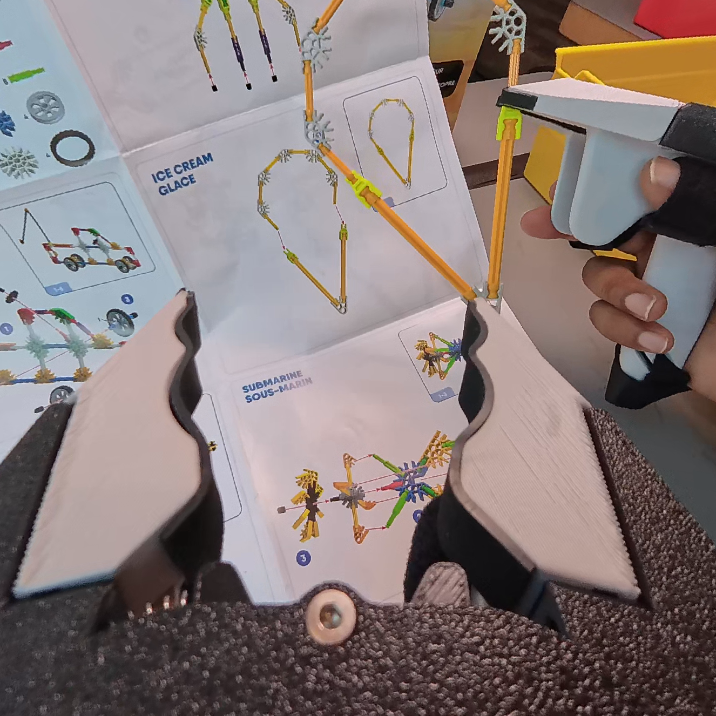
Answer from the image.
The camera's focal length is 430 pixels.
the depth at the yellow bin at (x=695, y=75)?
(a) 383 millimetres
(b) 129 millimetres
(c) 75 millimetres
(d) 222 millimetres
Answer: a
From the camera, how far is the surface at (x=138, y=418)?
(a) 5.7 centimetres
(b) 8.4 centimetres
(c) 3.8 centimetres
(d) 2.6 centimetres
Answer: b
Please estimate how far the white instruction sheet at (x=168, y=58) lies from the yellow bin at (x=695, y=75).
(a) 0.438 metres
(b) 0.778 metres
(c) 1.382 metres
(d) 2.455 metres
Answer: a
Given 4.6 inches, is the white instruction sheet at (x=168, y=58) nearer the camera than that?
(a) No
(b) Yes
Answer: a
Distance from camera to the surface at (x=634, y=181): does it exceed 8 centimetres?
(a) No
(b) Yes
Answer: b
